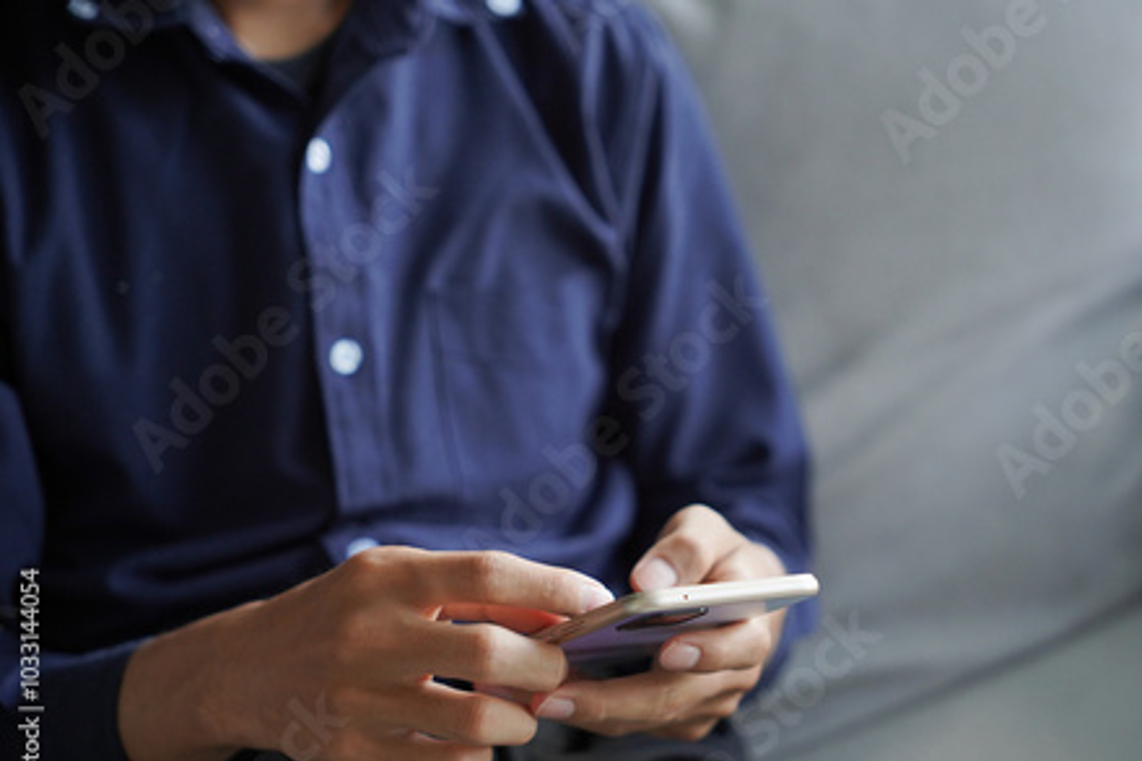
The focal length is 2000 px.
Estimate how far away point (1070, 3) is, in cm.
105.2
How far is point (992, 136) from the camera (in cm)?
104.1
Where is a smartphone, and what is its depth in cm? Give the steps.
Position in the image: (670, 616)
Endpoints: (535, 637), (818, 583)
Span in the image = sqrt((818 - 535)^2 + (637 - 583)^2) = 288 px
Physical span: about 10.5 cm
Depth = focal length * physical span / span in the image = 2000 * 10.5 / 288 = 72.9 cm
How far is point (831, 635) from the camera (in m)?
1.059
